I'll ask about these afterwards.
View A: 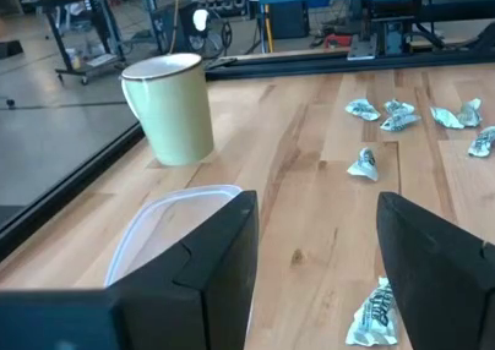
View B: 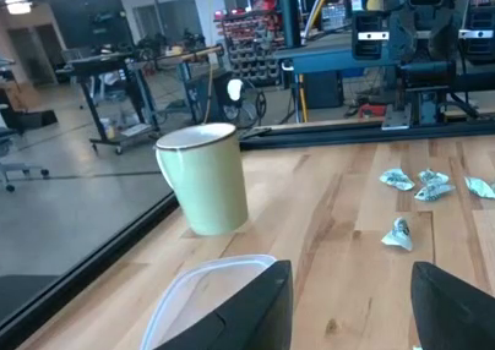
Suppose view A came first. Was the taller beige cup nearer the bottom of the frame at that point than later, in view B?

No

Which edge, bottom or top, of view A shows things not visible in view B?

Bottom

